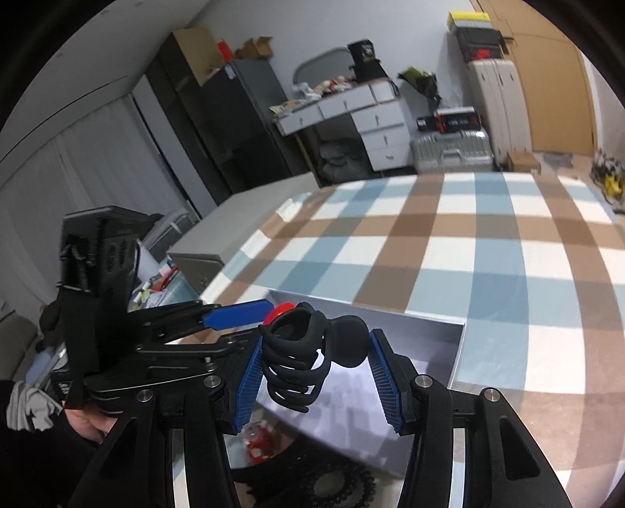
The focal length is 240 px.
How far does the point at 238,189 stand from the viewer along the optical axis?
7.888 feet

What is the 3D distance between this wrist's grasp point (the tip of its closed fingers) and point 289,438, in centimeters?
11.7

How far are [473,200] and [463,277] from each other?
0.178 meters

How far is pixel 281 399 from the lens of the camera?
0.100 meters

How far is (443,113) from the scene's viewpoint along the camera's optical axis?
0.942 metres

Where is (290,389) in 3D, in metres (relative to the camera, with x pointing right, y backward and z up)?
(-0.013, -0.097, -0.052)

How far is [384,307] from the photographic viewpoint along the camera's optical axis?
0.799 feet

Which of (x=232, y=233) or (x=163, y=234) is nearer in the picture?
(x=232, y=233)

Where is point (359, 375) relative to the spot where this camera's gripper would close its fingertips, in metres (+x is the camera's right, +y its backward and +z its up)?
(0.034, -0.064, -0.053)

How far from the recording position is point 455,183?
381 millimetres

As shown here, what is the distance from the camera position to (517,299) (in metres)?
0.173

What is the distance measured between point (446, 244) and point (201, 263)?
502 mm

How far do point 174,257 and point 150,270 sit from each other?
1.719 feet

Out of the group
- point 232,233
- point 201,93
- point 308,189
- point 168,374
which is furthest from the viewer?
point 201,93

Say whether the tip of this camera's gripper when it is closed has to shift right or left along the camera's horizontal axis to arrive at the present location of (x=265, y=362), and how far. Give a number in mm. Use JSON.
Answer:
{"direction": "left", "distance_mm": 26}

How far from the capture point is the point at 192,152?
7.407ft

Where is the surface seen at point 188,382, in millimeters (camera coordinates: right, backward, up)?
(-65, -98, -55)

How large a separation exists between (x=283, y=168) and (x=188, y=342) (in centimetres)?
184.9

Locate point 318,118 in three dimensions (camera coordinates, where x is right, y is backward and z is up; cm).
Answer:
(-0.6, -147.1, 108.6)

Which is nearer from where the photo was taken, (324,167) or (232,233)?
(232,233)

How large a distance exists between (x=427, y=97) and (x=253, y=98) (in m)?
1.337

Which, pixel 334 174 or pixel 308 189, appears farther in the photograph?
pixel 334 174

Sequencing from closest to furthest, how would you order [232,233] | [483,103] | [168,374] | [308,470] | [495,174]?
[168,374] < [308,470] < [495,174] < [232,233] < [483,103]

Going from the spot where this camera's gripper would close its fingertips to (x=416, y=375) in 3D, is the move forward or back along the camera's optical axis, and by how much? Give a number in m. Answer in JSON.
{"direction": "back", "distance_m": 0.052}

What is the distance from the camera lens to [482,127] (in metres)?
0.913

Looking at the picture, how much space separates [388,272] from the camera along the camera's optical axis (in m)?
0.282

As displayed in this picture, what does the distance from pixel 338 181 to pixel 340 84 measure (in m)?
0.799
